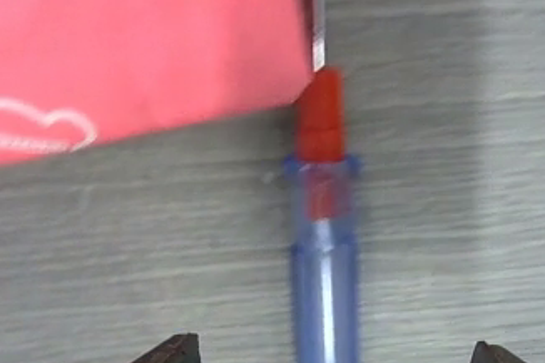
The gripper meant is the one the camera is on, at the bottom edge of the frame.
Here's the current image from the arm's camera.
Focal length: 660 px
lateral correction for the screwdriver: left: 0.4 cm
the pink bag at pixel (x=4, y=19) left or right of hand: left
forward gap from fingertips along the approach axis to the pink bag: 3.4 cm
